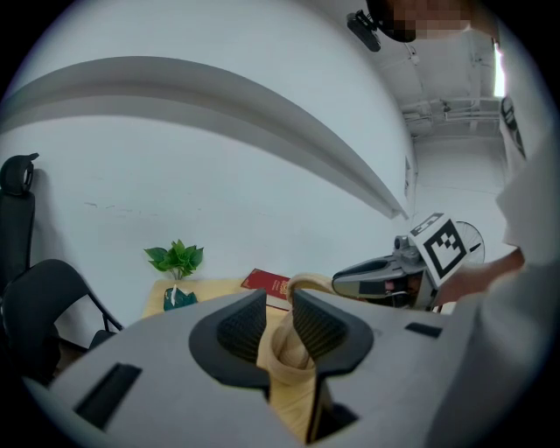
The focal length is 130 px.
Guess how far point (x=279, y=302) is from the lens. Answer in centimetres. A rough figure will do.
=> Around 43cm.
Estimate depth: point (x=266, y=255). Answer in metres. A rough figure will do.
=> It's about 0.64m away.
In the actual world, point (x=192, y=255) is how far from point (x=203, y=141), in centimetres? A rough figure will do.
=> 44cm
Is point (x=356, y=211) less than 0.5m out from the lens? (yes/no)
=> No
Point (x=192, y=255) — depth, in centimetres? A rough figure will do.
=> Depth: 45cm.
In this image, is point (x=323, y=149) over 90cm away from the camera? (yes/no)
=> No
